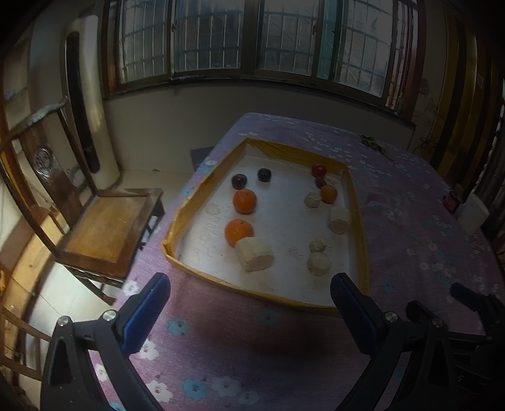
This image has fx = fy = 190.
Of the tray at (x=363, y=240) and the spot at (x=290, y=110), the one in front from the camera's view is the tray at (x=363, y=240).
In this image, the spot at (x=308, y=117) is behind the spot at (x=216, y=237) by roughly 967 mm.
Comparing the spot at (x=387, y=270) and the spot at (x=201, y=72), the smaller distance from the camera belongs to the spot at (x=387, y=270).
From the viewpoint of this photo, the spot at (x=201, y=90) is 1172 mm away.
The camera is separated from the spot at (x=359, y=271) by 201 mm.
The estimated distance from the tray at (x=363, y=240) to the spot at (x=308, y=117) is 1274 mm.
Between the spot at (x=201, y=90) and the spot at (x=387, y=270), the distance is 1491 mm.
